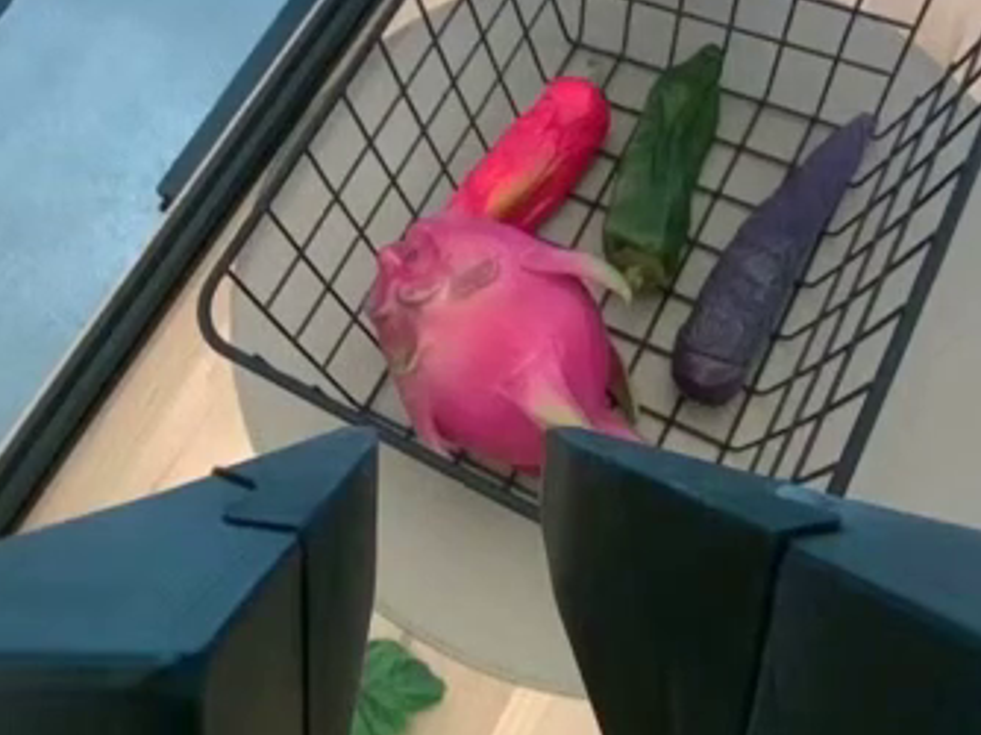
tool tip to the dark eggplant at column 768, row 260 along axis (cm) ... 29
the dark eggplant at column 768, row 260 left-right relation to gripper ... right
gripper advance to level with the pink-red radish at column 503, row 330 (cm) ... 23
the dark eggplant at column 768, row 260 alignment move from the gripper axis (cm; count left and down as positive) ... (-16, 6)
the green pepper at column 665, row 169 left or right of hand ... right
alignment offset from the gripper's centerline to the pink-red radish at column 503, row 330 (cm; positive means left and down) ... (-4, 7)
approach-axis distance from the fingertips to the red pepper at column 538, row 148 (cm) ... 35
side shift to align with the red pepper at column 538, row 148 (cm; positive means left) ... -6
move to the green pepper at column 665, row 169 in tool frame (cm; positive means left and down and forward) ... (-12, 3, 33)
